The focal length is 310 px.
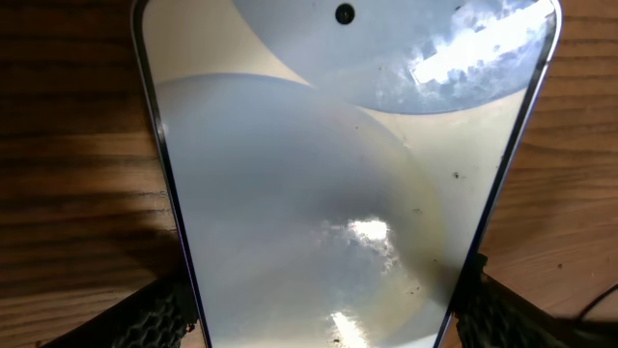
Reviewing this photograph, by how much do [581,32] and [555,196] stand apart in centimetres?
9.6

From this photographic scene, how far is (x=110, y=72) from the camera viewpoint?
0.204ft

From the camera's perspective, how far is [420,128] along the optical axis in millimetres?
75

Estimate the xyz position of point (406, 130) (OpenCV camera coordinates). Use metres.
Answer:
(0.023, -0.011, 0.075)

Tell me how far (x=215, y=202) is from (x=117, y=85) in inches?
1.31

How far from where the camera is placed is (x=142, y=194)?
78 mm

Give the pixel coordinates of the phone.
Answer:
(337, 193)

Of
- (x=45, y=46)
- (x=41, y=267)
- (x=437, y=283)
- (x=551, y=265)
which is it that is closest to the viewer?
(x=45, y=46)

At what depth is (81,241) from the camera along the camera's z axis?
7.8cm

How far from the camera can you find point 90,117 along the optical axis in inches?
2.55

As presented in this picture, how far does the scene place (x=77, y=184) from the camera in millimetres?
70

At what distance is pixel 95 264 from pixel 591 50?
7.20 inches

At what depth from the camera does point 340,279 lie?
9.4 centimetres

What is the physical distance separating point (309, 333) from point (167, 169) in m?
0.069

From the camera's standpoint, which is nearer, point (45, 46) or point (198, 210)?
point (45, 46)

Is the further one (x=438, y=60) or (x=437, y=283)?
(x=437, y=283)

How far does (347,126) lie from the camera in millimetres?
73

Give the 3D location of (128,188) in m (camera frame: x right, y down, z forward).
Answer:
(-0.044, 0.003, 0.076)
